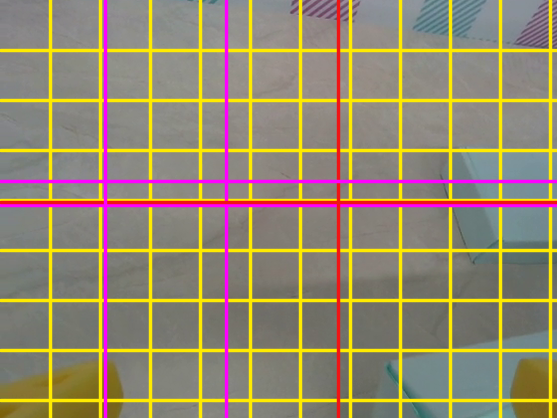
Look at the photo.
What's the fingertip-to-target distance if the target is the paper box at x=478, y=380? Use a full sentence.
The paper box at x=478, y=380 is located 10.9 cm from the end effector's fingertips.

